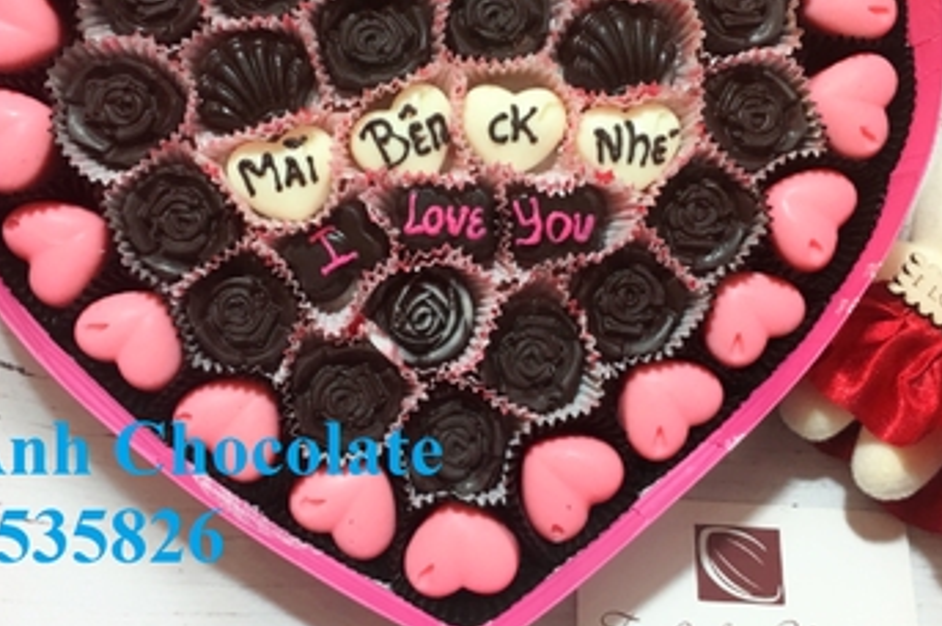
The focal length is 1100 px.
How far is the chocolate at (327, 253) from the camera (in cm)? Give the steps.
Edge pixels: (299, 288), (386, 234)
Actual span: about 2.7 cm
Apparent span = sqrt((386 - 299)^2 + (288 - 234)^2) = 102 px
Distance = focal length * actual span / apparent span = 1100 * 2.7 / 102 = 29.1 cm
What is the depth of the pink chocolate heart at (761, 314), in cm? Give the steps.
Edge pixels: (708, 319), (803, 318)
Actual span: about 2.7 cm
Apparent span = sqrt((803 - 708)^2 + (319 - 318)^2) = 95 px
Distance = focal length * actual span / apparent span = 1100 * 2.7 / 95 = 31.3 cm
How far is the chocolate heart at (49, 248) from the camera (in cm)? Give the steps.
Edge pixels: (2, 238), (107, 238)
Actual span: about 2.7 cm
Apparent span = 107 - 2 = 105 px
Distance = focal length * actual span / apparent span = 1100 * 2.7 / 105 = 28.3 cm
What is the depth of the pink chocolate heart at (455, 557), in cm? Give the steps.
Edge pixels: (404, 555), (519, 555)
Actual span: about 3.0 cm
Apparent span = 519 - 404 = 115 px
Distance = focal length * actual span / apparent span = 1100 * 3.0 / 115 = 28.7 cm
